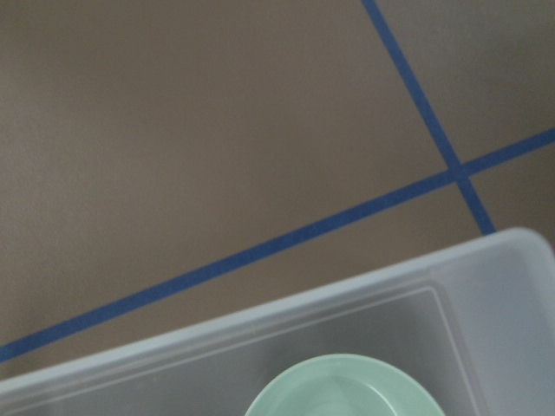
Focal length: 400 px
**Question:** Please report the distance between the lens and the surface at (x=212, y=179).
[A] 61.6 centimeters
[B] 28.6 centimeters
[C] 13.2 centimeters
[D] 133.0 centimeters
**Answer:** B

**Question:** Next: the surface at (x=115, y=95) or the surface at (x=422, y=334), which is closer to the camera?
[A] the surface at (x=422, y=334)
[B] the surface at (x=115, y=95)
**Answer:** A

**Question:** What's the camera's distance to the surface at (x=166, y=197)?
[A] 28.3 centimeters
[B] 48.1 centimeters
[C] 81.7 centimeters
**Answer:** A

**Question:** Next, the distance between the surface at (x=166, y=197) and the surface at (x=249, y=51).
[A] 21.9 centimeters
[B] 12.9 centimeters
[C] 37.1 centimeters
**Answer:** B

